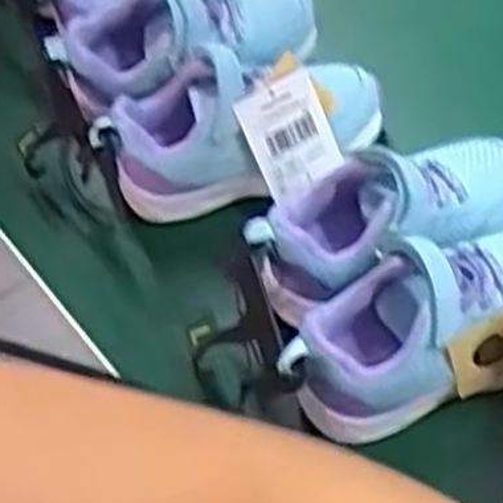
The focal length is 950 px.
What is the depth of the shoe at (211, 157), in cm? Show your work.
Edge pixels: (123, 198), (373, 75)
Physical size across the line of sight: about 16.5 cm
Size in the image = sqrt((373 - 123)^2 + (198 - 75)^2) = 279 px
Depth = focal length * physical size / size in the image = 950 * 16.5 / 279 = 56.2 cm
